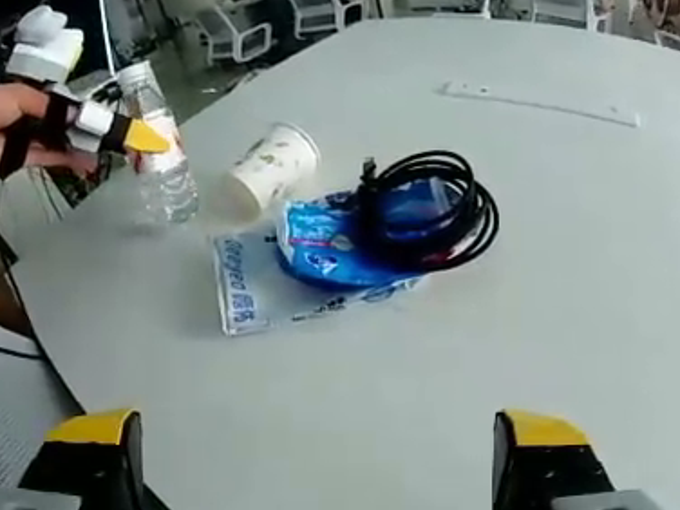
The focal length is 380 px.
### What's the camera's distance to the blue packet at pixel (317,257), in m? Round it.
about 0.25 metres

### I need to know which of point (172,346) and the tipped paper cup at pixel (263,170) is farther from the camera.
the tipped paper cup at pixel (263,170)

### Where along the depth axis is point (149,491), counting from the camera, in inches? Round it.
about 7 inches

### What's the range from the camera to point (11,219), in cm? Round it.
about 128 centimetres

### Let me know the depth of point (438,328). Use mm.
about 239 millimetres

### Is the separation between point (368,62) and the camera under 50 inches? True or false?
true

